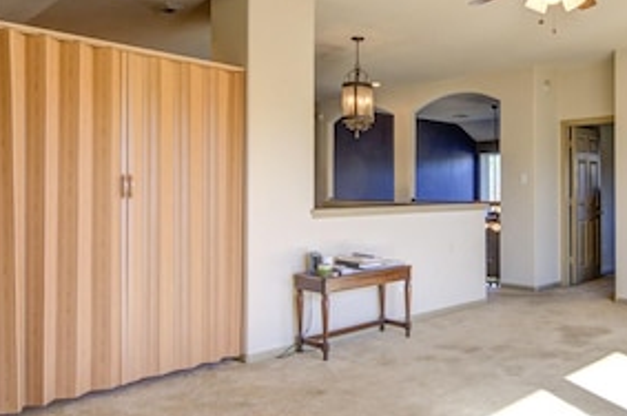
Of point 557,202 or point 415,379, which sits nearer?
point 415,379

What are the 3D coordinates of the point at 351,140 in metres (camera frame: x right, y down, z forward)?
(0.72, -1.20, 10.51)

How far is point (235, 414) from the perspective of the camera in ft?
11.0

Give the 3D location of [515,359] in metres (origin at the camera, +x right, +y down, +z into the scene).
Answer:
(1.38, 1.03, 3.98)

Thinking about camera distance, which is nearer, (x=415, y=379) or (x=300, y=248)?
(x=415, y=379)

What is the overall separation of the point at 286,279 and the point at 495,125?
7.78 m

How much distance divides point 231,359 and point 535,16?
141 inches

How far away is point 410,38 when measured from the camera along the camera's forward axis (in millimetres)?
5592

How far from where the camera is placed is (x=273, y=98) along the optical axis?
4396mm

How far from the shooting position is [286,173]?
4487mm

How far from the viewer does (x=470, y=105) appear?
9.16 metres

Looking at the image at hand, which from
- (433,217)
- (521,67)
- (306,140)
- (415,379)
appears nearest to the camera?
(415,379)

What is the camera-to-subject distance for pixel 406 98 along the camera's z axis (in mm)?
8209

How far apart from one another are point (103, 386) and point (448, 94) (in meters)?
5.41

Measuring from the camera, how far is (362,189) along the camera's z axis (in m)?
10.7

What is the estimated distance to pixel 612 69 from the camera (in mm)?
5965

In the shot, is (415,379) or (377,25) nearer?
(415,379)

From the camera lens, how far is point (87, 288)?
3.71 m

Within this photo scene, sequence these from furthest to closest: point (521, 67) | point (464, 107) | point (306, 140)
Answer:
1. point (464, 107)
2. point (521, 67)
3. point (306, 140)

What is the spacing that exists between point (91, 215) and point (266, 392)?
141cm

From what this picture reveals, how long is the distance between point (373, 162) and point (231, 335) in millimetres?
6931

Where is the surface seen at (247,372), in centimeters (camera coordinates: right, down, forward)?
(-37, 103, 406)

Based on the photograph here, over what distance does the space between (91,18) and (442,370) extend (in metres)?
3.89
